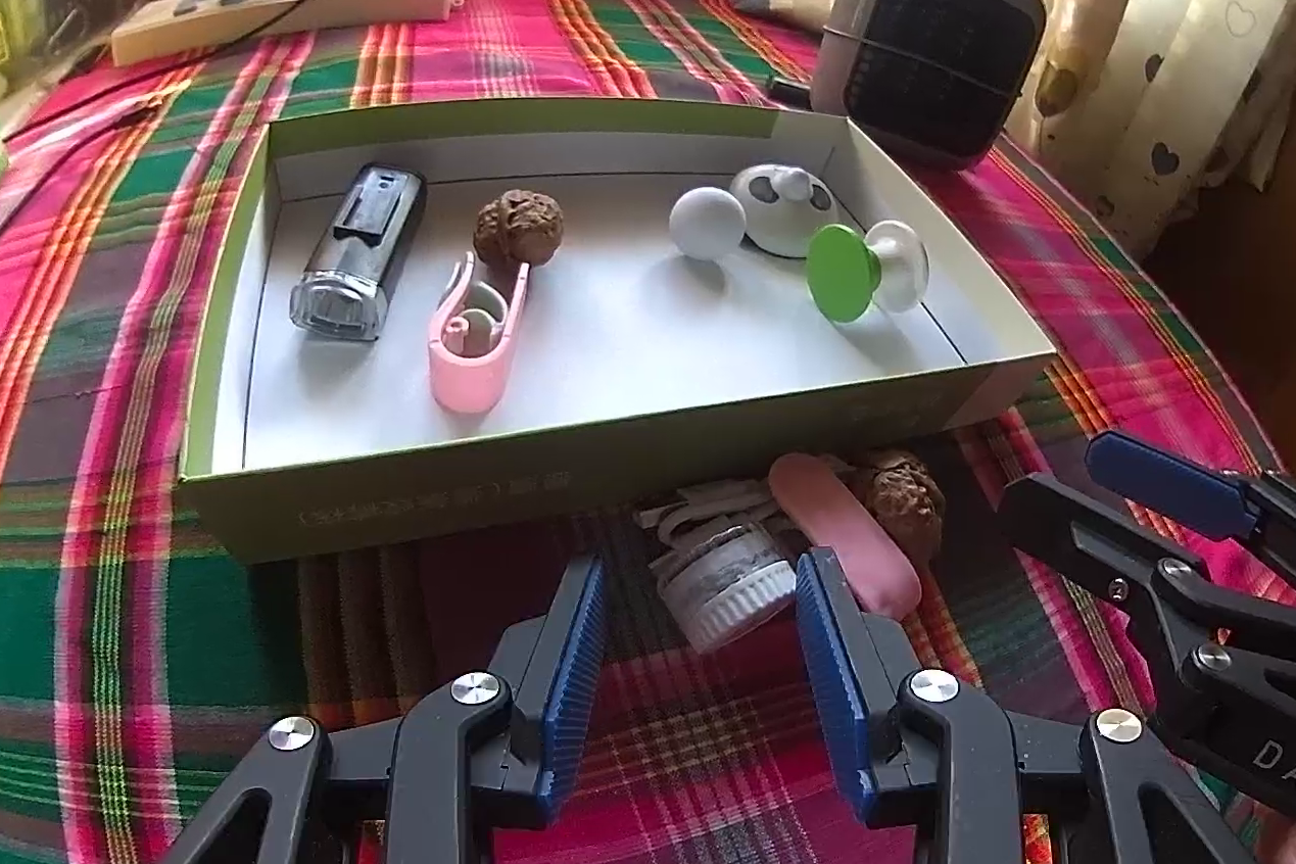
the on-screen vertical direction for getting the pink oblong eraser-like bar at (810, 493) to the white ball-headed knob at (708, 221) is up
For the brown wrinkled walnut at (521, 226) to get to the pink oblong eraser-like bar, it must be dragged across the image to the right.
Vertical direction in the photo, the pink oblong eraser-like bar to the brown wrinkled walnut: up.
